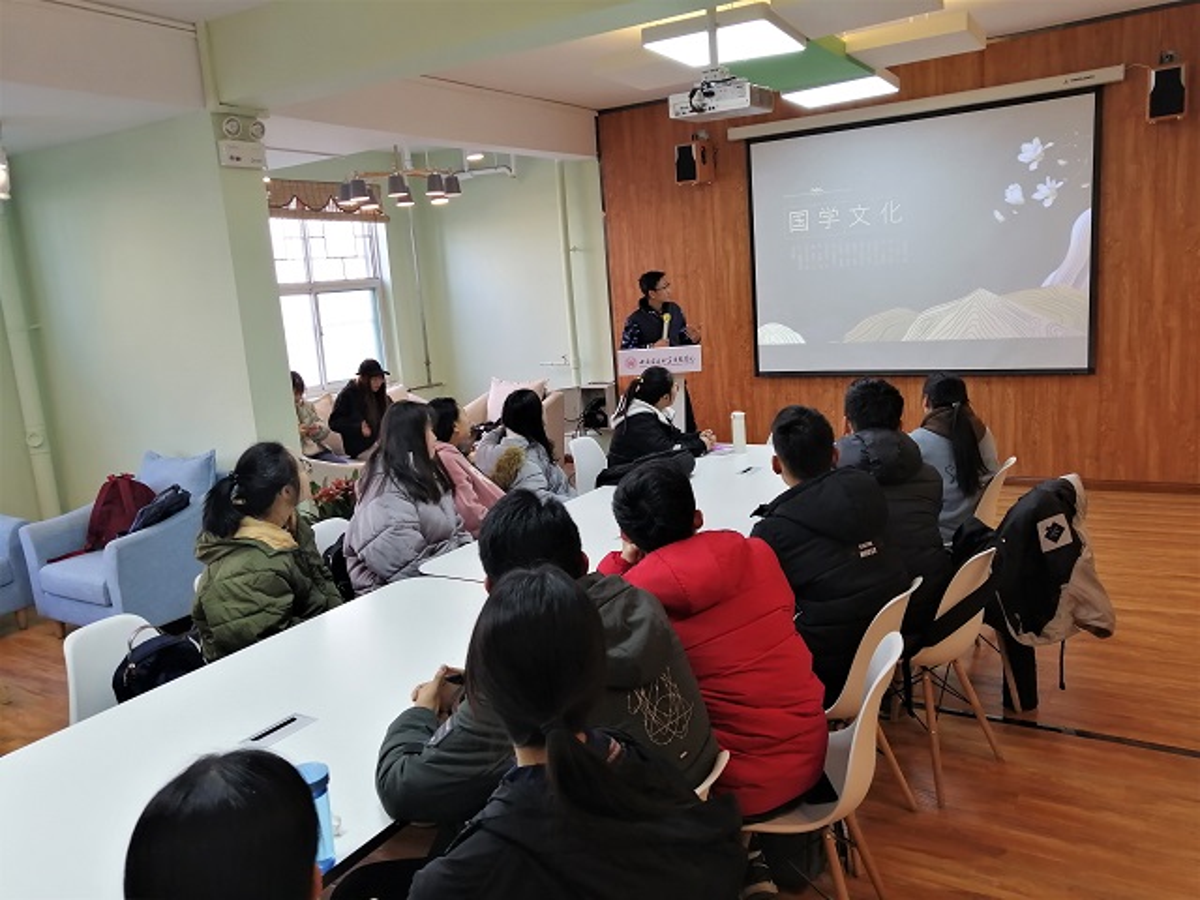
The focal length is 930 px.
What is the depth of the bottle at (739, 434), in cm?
495.5
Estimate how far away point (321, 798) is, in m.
1.50
